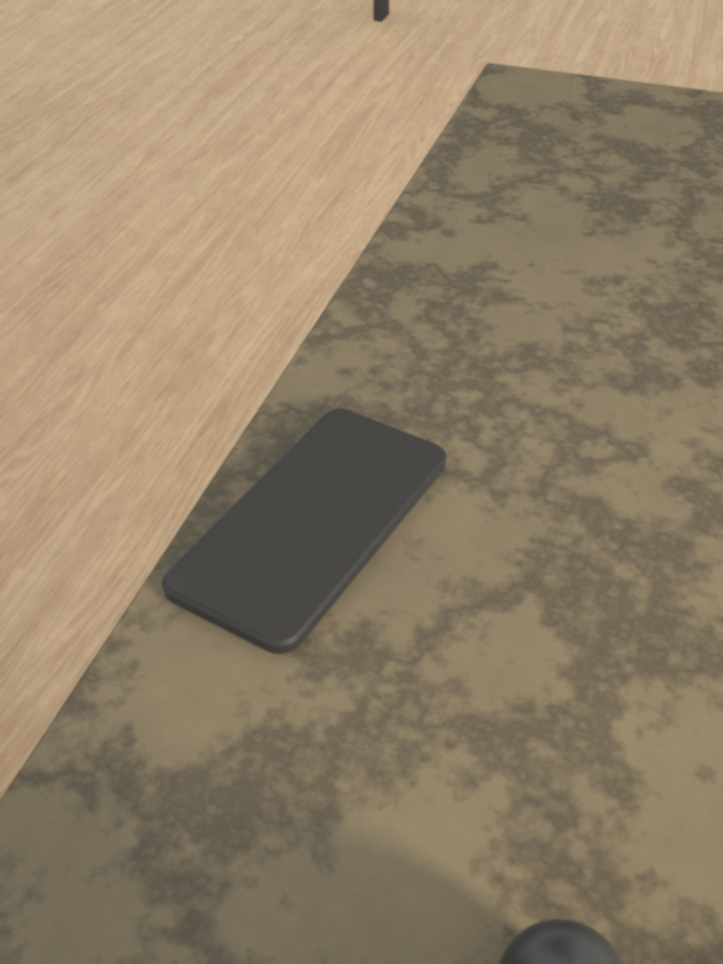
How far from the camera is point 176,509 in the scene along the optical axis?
176.0 centimetres

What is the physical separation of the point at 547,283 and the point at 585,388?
10.0 centimetres

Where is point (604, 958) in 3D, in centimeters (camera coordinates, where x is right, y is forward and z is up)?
(6.9, 29.8, -13.6)

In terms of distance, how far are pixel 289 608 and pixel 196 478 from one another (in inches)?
55.53

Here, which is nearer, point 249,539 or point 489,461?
point 249,539

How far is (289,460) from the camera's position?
496 mm

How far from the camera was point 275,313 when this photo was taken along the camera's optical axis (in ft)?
7.157

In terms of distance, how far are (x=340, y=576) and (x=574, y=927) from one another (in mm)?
179

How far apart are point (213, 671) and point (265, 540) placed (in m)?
0.067

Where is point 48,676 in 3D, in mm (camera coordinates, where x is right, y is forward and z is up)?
(-452, 1513, -281)

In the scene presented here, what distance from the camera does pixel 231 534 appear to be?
462 millimetres

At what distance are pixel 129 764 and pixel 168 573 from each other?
0.287 ft

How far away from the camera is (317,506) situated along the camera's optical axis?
1.555 feet

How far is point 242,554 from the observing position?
0.453m

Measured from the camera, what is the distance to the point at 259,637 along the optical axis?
1.381 feet

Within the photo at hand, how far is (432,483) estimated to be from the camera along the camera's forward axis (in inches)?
19.44

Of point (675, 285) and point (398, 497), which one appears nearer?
point (398, 497)

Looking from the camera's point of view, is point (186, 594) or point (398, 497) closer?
point (186, 594)

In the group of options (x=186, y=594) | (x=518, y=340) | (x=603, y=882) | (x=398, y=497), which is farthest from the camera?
(x=518, y=340)

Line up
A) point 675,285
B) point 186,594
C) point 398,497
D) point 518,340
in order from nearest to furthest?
point 186,594, point 398,497, point 518,340, point 675,285

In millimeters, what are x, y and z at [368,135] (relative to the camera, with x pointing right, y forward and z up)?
(19, 2792, 925)

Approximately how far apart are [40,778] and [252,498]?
154 mm

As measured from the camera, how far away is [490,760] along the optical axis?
0.387 meters
